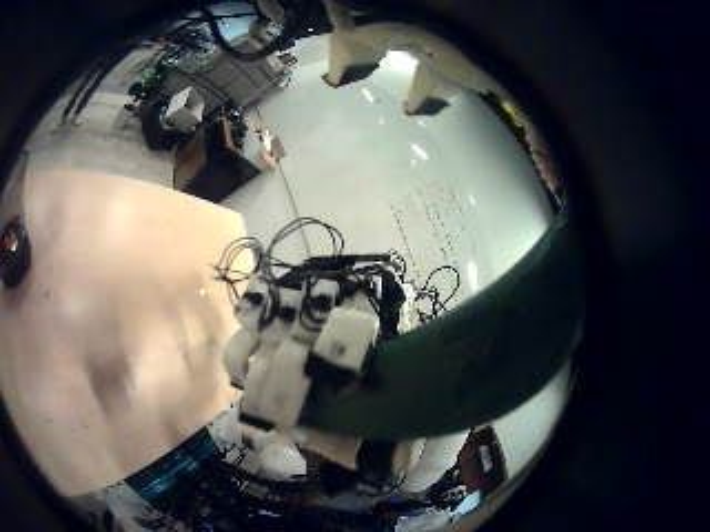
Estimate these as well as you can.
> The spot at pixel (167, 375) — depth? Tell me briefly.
From the viewpoint of this photo, the spot at pixel (167, 375) is 32.8 cm away.
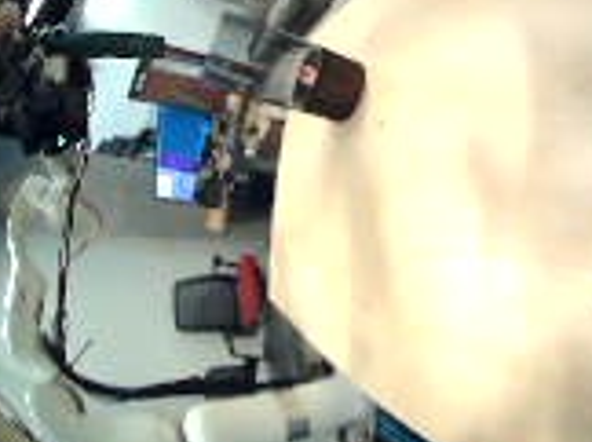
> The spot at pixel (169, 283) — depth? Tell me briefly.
From the viewpoint of this photo, the spot at pixel (169, 283) is 247.4 cm away.
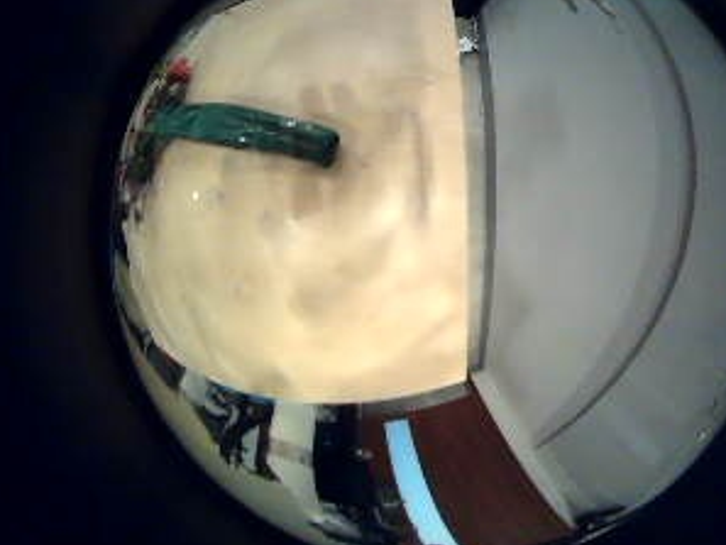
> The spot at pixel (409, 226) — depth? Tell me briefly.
From the viewpoint of this photo, the spot at pixel (409, 226) is 16.5 cm away.
